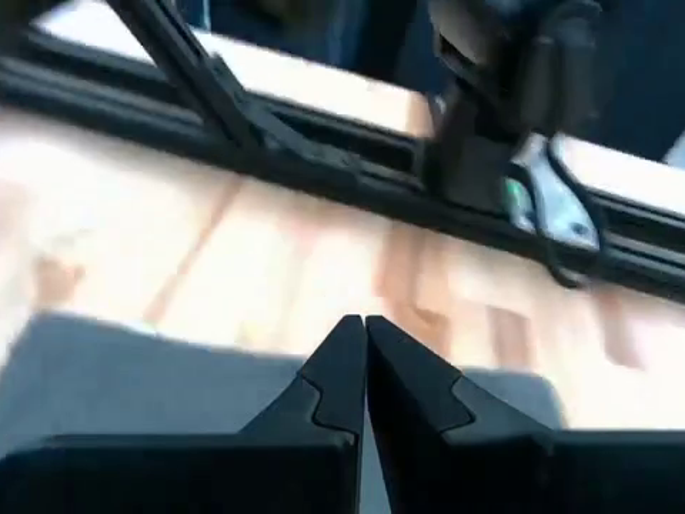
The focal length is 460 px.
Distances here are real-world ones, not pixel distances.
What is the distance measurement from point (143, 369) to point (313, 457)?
183mm

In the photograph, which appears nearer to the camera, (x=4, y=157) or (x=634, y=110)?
(x=4, y=157)

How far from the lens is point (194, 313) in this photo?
219mm

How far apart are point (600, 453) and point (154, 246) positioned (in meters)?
0.238

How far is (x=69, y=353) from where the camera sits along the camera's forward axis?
191 mm

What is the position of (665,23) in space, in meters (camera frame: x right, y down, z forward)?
(0.916, -0.662, 1.349)

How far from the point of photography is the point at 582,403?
9.13 inches

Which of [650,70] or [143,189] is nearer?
[143,189]

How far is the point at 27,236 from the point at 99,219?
35mm

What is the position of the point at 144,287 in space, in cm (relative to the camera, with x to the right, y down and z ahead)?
(-9.6, 1.5, 22.2)

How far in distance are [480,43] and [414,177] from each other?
0.313ft

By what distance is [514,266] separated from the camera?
0.293 metres

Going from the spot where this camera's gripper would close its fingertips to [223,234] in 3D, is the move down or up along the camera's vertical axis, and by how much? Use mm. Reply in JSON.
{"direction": "up", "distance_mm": 31}

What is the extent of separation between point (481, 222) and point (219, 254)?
0.160m

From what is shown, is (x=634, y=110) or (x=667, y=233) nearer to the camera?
(x=667, y=233)

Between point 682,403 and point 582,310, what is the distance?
0.065 m

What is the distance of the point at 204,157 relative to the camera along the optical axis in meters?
0.293

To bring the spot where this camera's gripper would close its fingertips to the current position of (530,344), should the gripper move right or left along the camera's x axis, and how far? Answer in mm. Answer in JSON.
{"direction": "right", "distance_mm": 94}

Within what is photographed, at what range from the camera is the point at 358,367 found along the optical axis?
0.251ft

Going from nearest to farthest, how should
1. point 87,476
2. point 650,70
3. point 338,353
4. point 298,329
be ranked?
point 87,476, point 338,353, point 298,329, point 650,70

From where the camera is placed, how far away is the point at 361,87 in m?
0.424

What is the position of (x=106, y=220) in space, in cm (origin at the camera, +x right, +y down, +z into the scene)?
(-12.8, -2.0, 24.6)

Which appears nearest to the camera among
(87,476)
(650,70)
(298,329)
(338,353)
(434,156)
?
(87,476)

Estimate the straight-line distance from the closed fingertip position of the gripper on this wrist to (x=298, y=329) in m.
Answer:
0.120

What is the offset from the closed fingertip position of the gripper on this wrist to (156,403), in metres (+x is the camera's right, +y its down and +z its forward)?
(-0.082, 0.040, 0.075)

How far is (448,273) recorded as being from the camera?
0.276 m

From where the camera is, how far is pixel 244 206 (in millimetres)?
277
